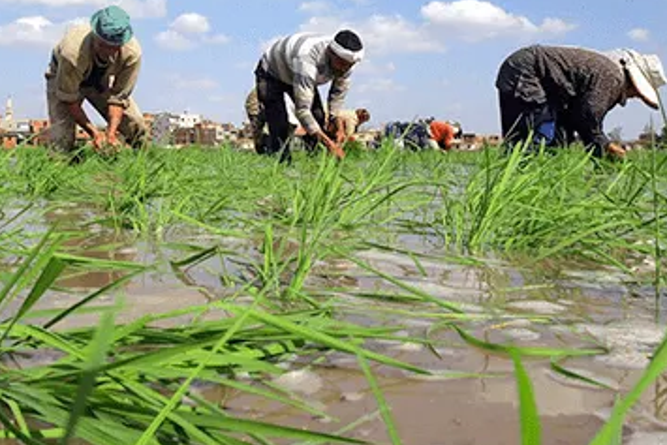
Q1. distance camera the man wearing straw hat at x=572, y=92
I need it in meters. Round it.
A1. 4.75 m from the camera.

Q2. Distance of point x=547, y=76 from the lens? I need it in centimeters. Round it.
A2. Point x=547, y=76 sits about 476 cm away.

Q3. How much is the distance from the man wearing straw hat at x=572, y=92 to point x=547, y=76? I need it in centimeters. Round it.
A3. Somewhere around 16 cm.

